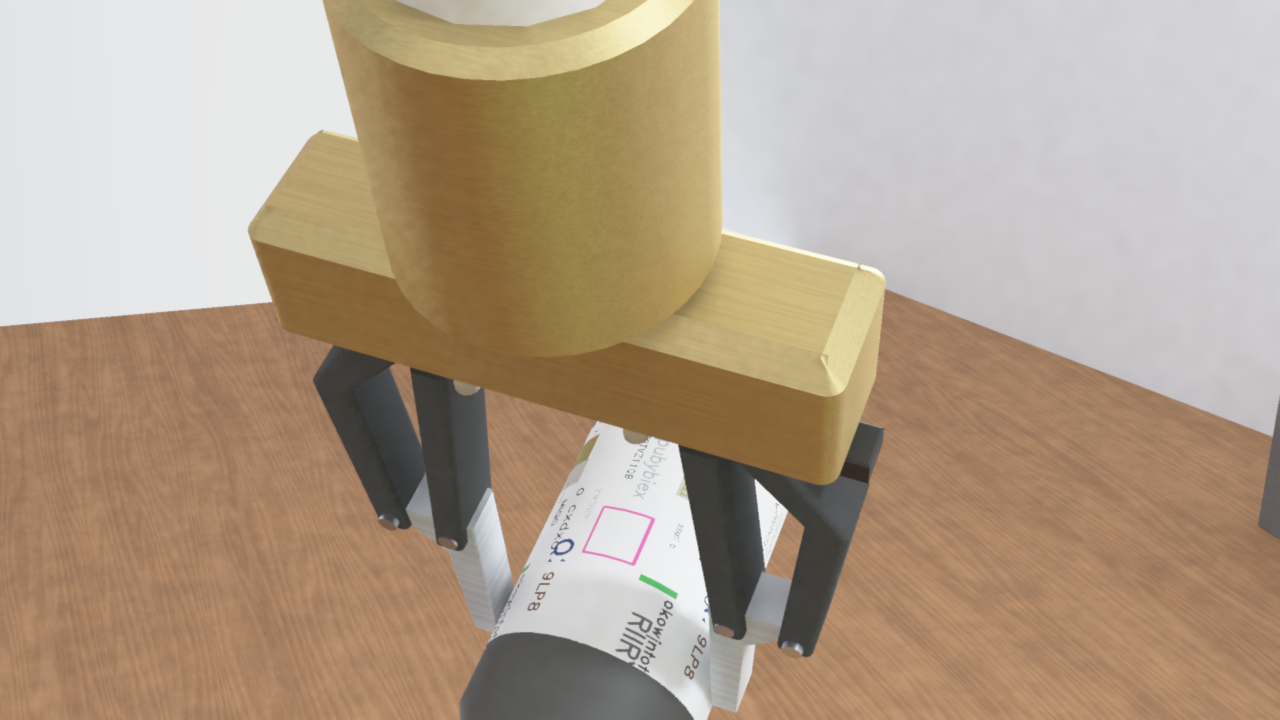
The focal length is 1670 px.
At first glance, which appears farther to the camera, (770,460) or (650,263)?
(770,460)

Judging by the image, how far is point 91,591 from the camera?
8.807ft

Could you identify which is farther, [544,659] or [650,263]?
[544,659]

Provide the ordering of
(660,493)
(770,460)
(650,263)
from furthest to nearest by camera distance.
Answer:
(660,493), (770,460), (650,263)

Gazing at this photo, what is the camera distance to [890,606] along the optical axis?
270.0cm

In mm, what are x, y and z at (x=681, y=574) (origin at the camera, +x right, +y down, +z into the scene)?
(10, 50, 389)

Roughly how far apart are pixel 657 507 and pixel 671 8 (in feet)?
0.624

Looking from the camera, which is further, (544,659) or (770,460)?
(544,659)

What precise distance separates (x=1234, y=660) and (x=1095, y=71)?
4.948ft

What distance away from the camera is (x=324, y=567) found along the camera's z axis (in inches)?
109.46

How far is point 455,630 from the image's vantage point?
2.595 m

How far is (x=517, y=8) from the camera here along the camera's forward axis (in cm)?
21.9

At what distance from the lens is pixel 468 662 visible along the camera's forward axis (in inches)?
98.65

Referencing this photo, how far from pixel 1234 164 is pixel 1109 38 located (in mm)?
403

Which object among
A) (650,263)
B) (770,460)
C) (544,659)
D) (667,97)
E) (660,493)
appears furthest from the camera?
(660,493)

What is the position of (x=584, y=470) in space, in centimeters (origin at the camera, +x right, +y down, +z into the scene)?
(-1.4, 2.7, 41.3)

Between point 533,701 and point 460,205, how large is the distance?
0.161 m

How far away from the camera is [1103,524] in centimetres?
300.6

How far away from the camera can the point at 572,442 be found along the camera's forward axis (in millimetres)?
3299

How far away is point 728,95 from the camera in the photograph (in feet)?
15.304

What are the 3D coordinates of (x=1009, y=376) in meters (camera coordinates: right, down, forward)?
(0.820, 0.037, 3.705)

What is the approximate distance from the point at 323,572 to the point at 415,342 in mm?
2534

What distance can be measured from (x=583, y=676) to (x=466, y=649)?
2.217m
